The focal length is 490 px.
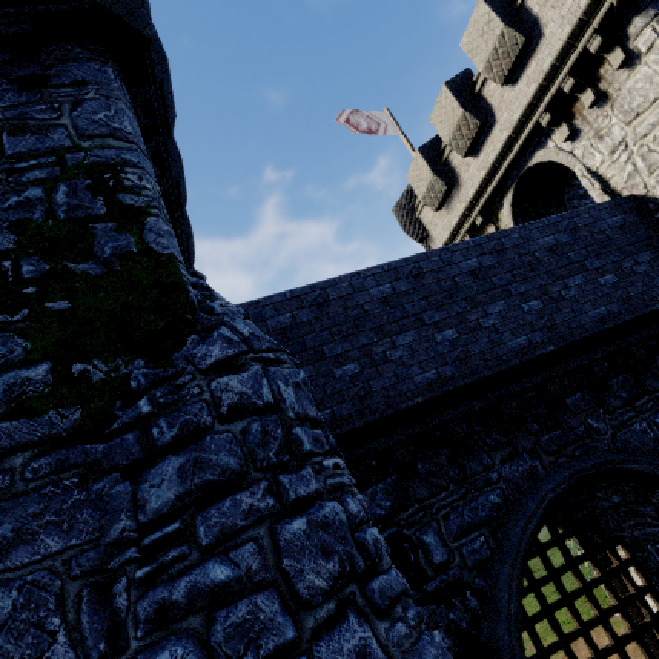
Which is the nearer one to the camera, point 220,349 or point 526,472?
point 220,349

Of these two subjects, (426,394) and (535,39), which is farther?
(535,39)

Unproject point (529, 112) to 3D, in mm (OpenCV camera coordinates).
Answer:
(5083, -5533, 12172)

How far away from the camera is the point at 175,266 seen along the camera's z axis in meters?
5.17

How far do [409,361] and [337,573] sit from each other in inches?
179

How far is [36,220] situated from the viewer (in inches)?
197

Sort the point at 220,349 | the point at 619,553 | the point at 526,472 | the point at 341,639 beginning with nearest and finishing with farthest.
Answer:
the point at 341,639
the point at 220,349
the point at 526,472
the point at 619,553

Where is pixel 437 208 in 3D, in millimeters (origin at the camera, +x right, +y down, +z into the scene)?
(3700, -4210, 16666)

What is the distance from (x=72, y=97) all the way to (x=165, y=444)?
4483 millimetres

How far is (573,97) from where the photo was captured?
1137 centimetres

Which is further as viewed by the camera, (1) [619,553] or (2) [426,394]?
(1) [619,553]

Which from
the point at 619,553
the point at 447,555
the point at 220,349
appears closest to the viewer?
the point at 220,349

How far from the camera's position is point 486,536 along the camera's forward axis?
755 centimetres

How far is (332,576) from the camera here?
12.8 feet

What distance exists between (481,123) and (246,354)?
11.7 meters

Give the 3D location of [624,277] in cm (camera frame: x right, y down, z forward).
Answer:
(580, -105, 961)

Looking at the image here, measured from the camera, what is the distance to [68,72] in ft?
19.6

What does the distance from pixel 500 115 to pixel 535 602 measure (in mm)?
28754

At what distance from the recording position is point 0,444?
13.3ft

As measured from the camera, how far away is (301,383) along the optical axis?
5119 mm

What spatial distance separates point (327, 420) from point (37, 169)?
4.93m

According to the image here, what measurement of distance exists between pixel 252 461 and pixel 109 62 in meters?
5.64

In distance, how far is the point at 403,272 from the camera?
8.85m
